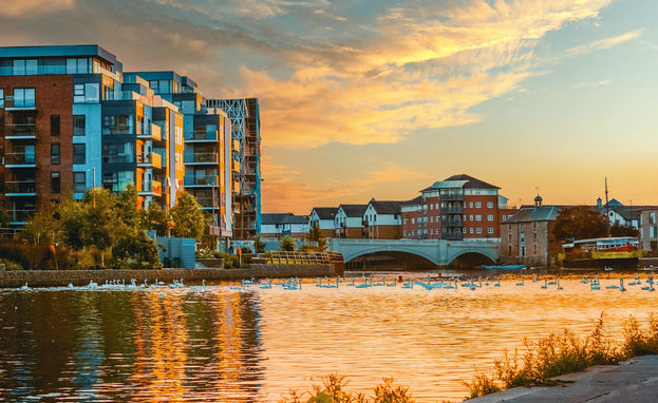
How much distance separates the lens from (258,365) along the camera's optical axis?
1895 centimetres

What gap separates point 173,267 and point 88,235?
37.9 feet

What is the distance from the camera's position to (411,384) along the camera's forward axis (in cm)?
1565

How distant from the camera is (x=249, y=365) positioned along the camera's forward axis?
1897 cm

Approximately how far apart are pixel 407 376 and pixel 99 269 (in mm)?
50215

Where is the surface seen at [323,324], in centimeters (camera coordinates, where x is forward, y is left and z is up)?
(3012, 19, -434)

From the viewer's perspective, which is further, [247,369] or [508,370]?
[247,369]

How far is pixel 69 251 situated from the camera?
65.6 meters

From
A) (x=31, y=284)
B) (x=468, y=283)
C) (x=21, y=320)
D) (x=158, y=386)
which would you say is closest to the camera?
(x=158, y=386)

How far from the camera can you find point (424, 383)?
1573cm

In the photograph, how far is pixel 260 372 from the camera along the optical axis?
1774 centimetres

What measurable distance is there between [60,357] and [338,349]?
6.86 metres

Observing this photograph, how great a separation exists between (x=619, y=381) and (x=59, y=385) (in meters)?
10.2

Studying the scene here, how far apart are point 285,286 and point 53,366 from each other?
41.7m

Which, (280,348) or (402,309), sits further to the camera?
(402,309)

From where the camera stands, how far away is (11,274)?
5545cm

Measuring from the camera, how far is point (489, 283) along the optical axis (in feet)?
227

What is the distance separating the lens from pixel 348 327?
2882cm

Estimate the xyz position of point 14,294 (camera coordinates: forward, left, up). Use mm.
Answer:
(47011, 17283, -5135)

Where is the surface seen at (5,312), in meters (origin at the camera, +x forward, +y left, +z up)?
(34.40, 12.99, -4.48)

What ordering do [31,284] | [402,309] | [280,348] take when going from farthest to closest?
1. [31,284]
2. [402,309]
3. [280,348]

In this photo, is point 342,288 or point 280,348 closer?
point 280,348

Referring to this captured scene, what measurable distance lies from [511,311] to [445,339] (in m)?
12.8
